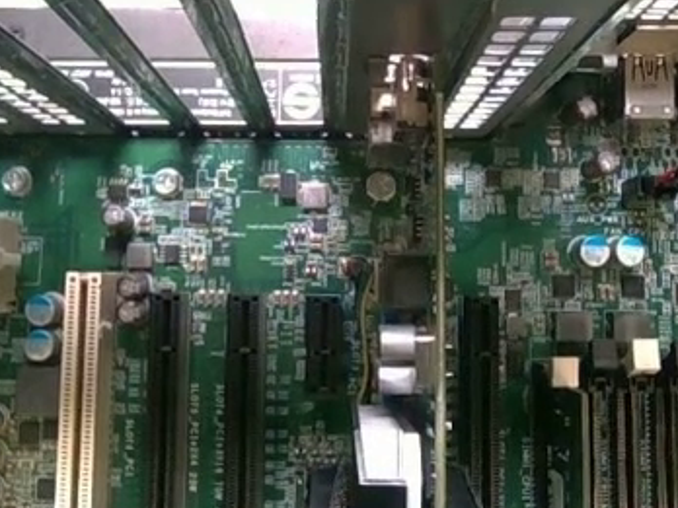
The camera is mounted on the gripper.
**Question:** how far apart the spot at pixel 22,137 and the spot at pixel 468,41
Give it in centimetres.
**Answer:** 13.7cm

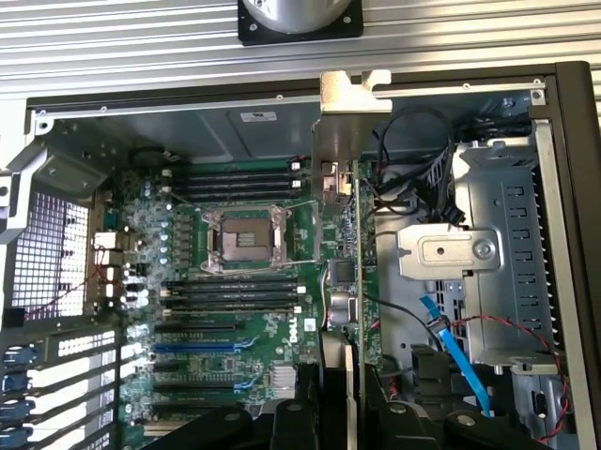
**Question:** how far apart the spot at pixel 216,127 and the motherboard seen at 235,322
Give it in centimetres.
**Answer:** 20.3cm

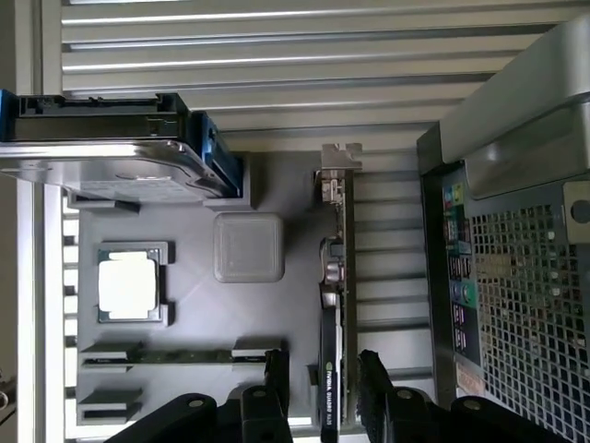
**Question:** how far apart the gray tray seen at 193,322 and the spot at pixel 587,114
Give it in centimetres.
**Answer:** 26.8cm

